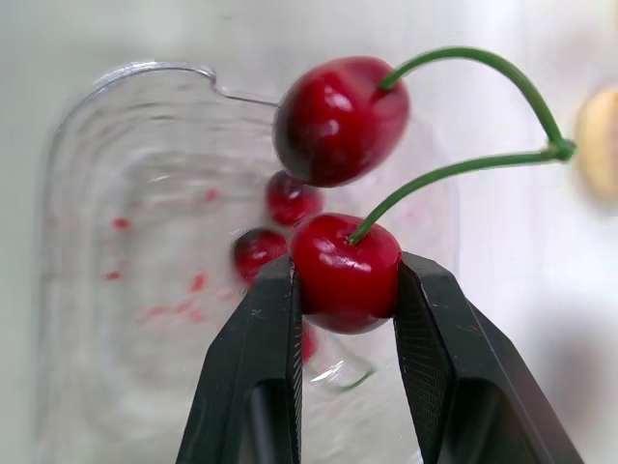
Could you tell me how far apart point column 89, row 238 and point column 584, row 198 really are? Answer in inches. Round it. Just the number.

14

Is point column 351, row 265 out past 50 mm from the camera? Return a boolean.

true

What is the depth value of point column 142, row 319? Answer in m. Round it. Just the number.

0.18

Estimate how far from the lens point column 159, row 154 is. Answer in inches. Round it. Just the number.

7

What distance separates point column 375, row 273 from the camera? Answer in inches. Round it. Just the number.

3

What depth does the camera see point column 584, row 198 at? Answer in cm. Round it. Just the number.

32

